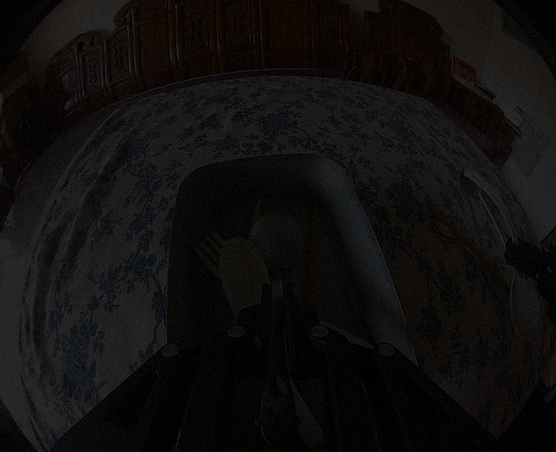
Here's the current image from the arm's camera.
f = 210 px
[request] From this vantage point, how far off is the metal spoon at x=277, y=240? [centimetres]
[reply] Around 15.6 centimetres.
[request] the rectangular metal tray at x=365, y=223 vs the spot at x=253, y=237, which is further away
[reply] The spot at x=253, y=237.
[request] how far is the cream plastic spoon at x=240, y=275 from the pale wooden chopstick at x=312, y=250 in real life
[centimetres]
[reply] Around 6.4 centimetres.
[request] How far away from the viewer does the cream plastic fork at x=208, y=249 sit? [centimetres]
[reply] Around 15.0 centimetres.
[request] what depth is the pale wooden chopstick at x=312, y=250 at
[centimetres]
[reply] Around 17.2 centimetres.
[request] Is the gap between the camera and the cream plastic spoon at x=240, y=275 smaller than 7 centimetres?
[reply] No.
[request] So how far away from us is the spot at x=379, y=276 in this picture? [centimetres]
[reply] Around 11.4 centimetres.
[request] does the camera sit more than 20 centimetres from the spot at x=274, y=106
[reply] Yes.
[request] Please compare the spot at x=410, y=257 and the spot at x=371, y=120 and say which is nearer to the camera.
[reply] The spot at x=410, y=257.
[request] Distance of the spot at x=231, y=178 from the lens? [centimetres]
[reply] Around 16.4 centimetres.
